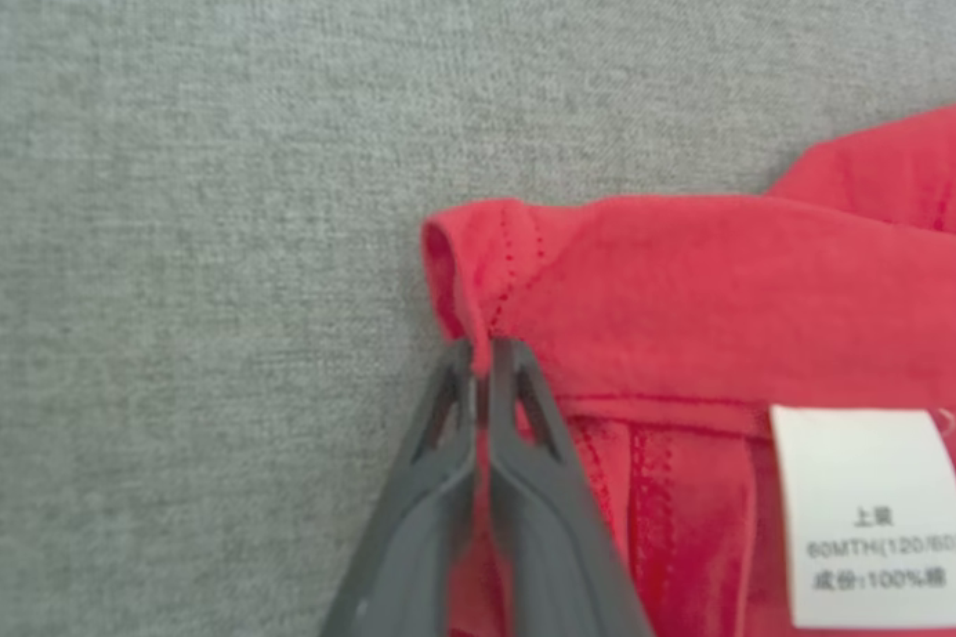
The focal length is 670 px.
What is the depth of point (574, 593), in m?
0.06
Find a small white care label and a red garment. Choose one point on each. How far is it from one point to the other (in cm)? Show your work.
Small white care label: at (879, 540), depth ≈ 9.2 cm
Red garment: at (909, 285), depth ≈ 10.6 cm
Gap in the image plane ≈ 3.8 cm
Depth gap = 10.6 - 9.2 = 1.4 cm
Distance = √(gap in the image plane² + depth gap²) = √(3.8² + 1.4²) = 4.0 cm
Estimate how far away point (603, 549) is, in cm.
6.5
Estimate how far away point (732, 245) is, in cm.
10.5
